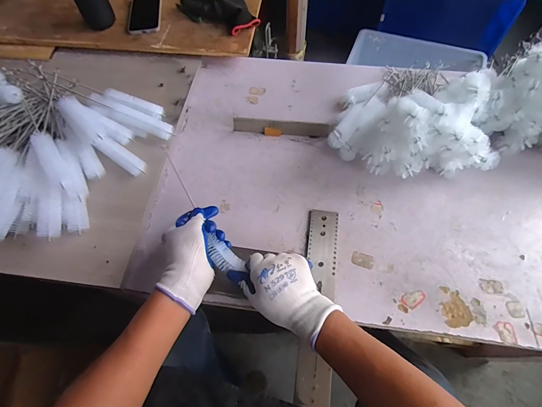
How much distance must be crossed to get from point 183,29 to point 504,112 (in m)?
0.741

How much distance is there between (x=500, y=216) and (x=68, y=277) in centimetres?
75.4

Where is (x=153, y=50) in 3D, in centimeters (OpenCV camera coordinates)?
(-28.9, -37.7, 73.3)

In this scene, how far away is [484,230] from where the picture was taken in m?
0.545

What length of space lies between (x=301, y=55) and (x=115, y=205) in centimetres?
126.4

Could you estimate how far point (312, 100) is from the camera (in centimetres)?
70.6

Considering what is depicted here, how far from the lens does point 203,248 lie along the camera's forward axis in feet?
1.425

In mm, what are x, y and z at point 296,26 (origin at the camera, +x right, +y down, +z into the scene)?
(114, -790, 1332)

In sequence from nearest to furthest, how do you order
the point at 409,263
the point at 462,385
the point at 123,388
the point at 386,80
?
the point at 123,388 → the point at 409,263 → the point at 386,80 → the point at 462,385

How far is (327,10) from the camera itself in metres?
1.816

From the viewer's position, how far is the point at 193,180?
0.597 meters

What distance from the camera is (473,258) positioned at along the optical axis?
0.520 m

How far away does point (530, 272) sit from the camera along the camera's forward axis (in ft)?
1.673

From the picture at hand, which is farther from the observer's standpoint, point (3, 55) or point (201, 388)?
point (3, 55)

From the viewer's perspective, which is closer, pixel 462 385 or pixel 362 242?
pixel 362 242

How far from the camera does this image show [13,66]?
718 millimetres

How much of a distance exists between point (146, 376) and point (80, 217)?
0.972ft

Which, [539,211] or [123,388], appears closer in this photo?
[123,388]

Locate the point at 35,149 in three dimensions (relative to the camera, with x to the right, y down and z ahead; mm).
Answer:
(-406, -93, 516)

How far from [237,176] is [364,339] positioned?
14.30 inches

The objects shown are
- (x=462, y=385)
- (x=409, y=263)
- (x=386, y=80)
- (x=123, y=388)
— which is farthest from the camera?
(x=462, y=385)

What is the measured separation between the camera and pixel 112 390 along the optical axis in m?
0.345

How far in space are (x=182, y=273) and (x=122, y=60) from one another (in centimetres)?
62.0
